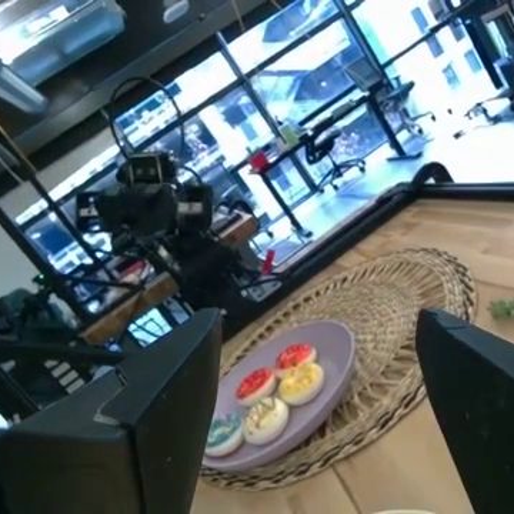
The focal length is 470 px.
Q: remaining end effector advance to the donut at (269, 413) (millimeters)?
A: 256
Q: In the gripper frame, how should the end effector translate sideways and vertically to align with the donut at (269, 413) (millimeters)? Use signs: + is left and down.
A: (25, 235)
